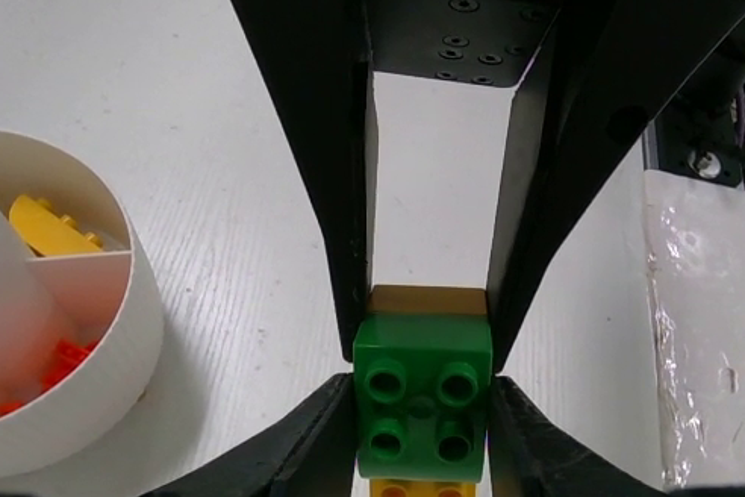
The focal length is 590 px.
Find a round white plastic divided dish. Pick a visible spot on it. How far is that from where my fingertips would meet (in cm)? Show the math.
Where the fingertips would meet: at (420, 388), depth ≈ 14.9 cm
Round white plastic divided dish: at (56, 314), depth ≈ 27.6 cm
Ahead = object depth - fingertip depth = 27.6 - 14.9 = 12.7 cm
Right of the fingertips ≈ -17.6 cm
Down from the fingertips ≈ -2.0 cm
Distance = √(ahead² + right² + down²) = √(12.7² + (-17.6)² + (-2.0)²) = 21.8 cm
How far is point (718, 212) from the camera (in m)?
0.473
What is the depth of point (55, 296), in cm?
27.0
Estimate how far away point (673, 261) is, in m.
0.443
